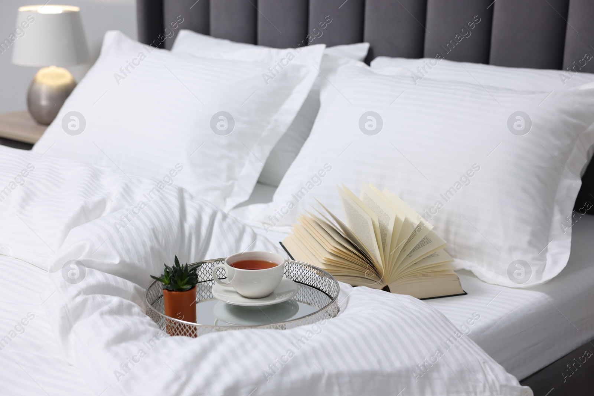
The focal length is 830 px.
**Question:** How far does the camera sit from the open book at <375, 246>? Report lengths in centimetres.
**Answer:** It's 147.7 centimetres away.

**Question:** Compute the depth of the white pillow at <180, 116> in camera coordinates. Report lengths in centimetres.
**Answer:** About 199.0 centimetres.

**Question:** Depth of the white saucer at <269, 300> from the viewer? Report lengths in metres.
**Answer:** Roughly 1.301 metres.

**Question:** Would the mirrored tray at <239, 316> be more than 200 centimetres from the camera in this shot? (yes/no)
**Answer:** No

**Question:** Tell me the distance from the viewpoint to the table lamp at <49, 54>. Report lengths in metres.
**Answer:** Close to 2.736 metres.

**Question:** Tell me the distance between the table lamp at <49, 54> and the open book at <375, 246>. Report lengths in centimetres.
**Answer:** Best guess: 167.4 centimetres.

